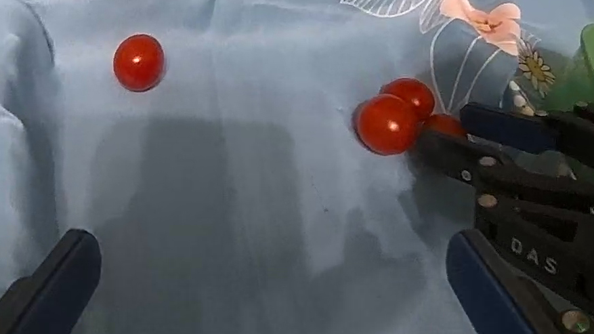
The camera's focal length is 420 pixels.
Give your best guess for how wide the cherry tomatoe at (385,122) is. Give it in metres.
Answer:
0.033
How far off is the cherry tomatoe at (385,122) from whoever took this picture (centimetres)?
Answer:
20.7
